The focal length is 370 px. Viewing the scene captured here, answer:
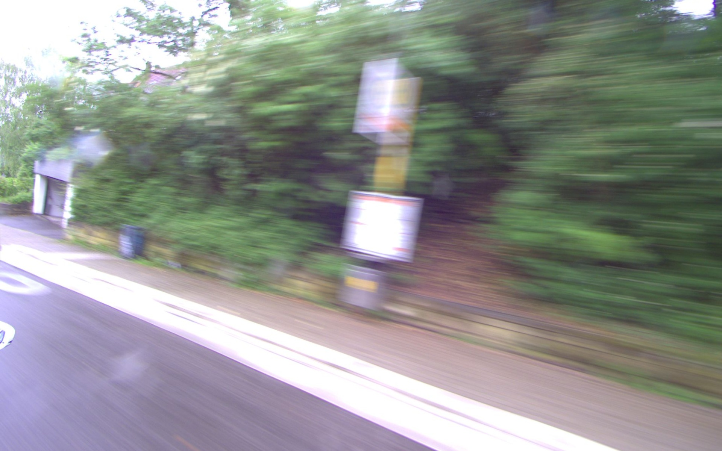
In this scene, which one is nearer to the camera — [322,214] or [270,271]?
[270,271]

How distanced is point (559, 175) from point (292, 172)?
16.7ft

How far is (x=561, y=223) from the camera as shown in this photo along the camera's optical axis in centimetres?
466

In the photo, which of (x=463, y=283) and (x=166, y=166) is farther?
(x=166, y=166)

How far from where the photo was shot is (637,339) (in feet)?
13.4

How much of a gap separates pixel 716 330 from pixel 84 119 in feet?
39.8

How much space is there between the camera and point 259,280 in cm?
704

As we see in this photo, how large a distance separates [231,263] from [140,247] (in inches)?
121

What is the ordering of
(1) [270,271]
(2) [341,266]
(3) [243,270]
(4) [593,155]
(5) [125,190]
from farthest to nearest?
(5) [125,190] > (3) [243,270] > (1) [270,271] > (2) [341,266] > (4) [593,155]

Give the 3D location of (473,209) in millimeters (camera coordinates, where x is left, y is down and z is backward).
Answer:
(-2202, -500, -7391)

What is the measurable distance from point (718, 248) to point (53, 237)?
16.7m

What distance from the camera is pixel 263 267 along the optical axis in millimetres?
6836

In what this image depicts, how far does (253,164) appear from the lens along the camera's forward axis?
27.1 ft

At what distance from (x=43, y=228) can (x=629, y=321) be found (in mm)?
19030

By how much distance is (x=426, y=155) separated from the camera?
6092 millimetres

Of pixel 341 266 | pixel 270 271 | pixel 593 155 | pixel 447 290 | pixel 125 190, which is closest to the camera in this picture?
pixel 593 155

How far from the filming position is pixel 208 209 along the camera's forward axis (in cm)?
870

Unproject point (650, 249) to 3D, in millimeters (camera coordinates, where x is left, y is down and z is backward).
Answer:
(-4136, 188, -5330)

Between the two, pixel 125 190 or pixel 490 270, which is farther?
pixel 125 190

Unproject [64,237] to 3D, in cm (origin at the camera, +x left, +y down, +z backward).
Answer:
(942, 7, -1173)

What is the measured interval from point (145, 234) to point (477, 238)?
7624mm

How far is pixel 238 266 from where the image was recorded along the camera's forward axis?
7391 mm

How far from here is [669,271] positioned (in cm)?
439
